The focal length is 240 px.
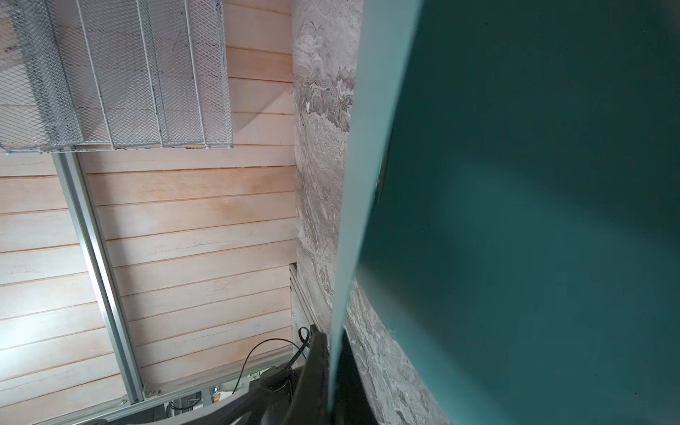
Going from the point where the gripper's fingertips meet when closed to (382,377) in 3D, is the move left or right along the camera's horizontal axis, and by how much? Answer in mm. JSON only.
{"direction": "right", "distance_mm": 69}

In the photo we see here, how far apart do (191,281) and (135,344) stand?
0.206 metres

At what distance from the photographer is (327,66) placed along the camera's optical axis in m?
0.332

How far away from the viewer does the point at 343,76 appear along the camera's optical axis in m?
0.290

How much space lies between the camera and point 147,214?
53.8 centimetres

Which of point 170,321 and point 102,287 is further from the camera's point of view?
point 170,321

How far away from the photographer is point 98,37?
1.172ft

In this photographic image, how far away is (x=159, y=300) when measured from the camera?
60.0 centimetres

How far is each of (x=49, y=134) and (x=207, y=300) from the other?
0.454 metres

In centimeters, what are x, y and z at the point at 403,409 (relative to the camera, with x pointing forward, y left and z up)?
(24.0, -8.1, -19.0)

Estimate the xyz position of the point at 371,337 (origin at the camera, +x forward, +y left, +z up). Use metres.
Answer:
(0.288, -0.059, -0.146)

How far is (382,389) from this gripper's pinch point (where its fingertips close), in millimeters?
243

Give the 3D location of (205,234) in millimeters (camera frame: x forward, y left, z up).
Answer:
(597, 294, -61)

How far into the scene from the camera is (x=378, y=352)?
0.906 ft

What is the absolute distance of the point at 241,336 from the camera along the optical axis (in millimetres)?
717

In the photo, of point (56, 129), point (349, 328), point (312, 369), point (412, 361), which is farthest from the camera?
point (56, 129)

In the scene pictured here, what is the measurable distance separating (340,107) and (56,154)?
1.697ft

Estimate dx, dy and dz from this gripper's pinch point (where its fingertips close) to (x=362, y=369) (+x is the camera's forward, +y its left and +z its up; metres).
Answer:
(0.226, -0.054, -0.153)

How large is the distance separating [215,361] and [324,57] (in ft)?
2.624

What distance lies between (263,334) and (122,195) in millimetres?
521

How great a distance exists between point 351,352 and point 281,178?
1.864 feet

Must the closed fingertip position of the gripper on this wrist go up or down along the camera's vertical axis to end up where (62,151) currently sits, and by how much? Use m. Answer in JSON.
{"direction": "up", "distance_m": 0.144}

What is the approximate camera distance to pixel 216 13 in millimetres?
392

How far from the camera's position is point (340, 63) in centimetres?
29.4

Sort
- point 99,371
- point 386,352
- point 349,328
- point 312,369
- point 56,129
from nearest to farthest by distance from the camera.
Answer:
1. point 312,369
2. point 386,352
3. point 349,328
4. point 56,129
5. point 99,371

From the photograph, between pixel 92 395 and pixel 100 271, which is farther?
pixel 92 395

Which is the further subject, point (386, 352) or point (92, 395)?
point (92, 395)
